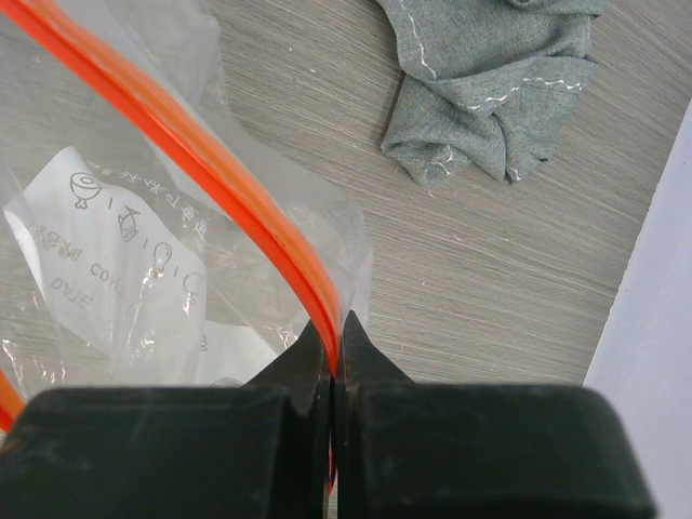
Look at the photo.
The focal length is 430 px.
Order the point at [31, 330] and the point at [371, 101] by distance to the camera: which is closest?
The point at [31, 330], it seems.

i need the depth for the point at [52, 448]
Close to 31 mm.

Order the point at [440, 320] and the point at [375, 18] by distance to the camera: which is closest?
The closer one is the point at [375, 18].

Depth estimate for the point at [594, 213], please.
The camera is 454 mm from the point at [594, 213].

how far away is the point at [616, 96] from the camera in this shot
436 mm.

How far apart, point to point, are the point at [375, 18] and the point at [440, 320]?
Looks like 267 mm.

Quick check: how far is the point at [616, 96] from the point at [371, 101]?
Around 280 mm, point to point.

